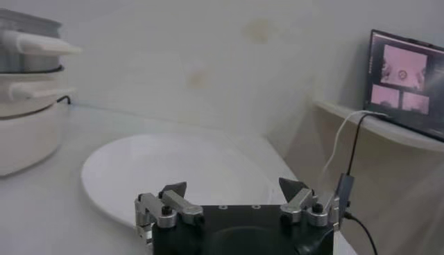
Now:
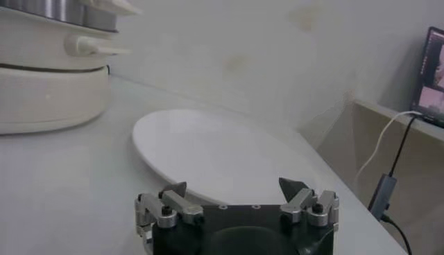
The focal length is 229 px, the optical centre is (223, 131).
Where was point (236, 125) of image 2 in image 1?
[198, 143]
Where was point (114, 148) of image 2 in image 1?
[66, 186]
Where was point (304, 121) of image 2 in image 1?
[270, 127]
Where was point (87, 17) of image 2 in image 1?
[23, 62]
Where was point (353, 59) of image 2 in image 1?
[308, 64]
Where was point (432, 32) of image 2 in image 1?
[374, 35]
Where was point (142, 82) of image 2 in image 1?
[105, 107]
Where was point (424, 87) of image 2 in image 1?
[373, 85]
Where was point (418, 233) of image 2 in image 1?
[390, 219]
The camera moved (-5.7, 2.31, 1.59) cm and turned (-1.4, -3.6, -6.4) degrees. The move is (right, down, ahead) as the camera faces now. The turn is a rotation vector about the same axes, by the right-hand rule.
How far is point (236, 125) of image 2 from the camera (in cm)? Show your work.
Match in image 1: (198, 143)
Lens distortion: small
With the camera's turn undone = (198, 143) rotated by (1.4, 3.6, 6.4) degrees = (212, 135)
Shift in x = 212 - 236 = -24 px
Pixels from centre = 212 - 223 = -11 px
Depth = (focal length × move right - pixels from centre × move ahead) / shift = (229 × (-5.7) - (-11) × 1.59) / (-24) = (-1305.3 - (-17.49)) / (-24) = -1287.81 / (-24) = 53.7 cm
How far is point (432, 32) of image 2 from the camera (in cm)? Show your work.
Match in image 1: (374, 35)
Lens distortion: small
With the camera's turn undone = (374, 35) rotated by (1.4, 3.6, 6.4) degrees = (408, 43)
Shift in x = 408 - 432 = -24 px
Pixels from centre = 408 - 223 = 185 px
Depth = (focal length × move right - pixels from centre × move ahead) / shift = (229 × (-5.7) - 185 × 1.59) / (-24) = (-1305.3 - 294.15) / (-24) = -1599.45 / (-24) = 66.6 cm
